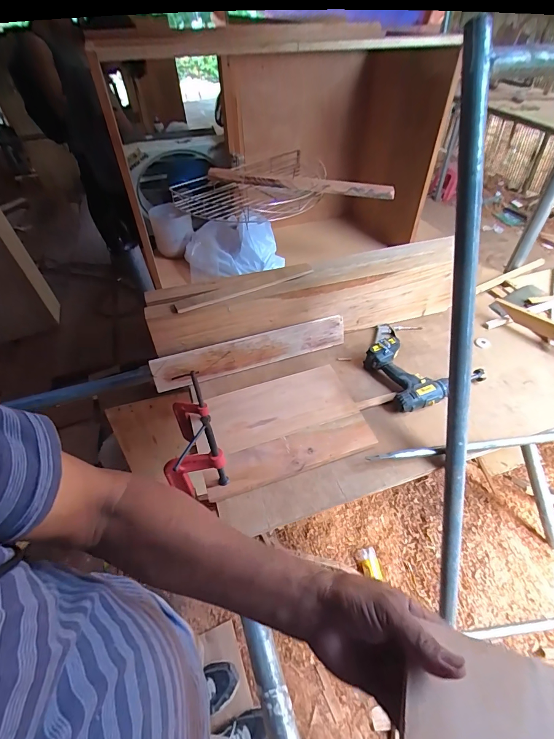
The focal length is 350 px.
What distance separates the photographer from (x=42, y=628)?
0.21 metres

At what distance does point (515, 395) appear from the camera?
0.92 metres

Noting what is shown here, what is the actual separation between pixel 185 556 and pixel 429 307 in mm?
1038

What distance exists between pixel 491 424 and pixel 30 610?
91.6 centimetres

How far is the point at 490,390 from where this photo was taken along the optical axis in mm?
921

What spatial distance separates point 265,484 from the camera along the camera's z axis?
0.75m

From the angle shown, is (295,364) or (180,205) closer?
(295,364)

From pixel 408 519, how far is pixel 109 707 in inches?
51.39

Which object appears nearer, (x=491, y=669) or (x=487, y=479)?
(x=491, y=669)

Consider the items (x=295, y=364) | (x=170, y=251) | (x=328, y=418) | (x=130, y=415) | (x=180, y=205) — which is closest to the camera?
(x=328, y=418)

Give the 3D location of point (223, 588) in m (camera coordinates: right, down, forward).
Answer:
(-0.049, 0.200, 0.323)

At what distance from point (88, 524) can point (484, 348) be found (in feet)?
3.53

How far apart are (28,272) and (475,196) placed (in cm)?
252.0

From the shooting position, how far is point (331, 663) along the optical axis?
0.30 meters

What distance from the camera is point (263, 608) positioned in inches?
12.41

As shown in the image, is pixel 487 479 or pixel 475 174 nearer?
pixel 475 174

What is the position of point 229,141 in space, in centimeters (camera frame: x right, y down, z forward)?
(-14.4, -68.8, 106.0)

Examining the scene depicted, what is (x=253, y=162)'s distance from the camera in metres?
1.28

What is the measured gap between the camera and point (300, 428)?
0.82 metres

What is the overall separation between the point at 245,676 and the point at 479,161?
139.6 cm

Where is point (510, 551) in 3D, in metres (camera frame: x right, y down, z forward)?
(0.787, 0.613, 1.187)

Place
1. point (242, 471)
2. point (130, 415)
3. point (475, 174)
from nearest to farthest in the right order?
point (475, 174)
point (242, 471)
point (130, 415)

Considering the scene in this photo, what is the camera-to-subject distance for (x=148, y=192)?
59.53 inches
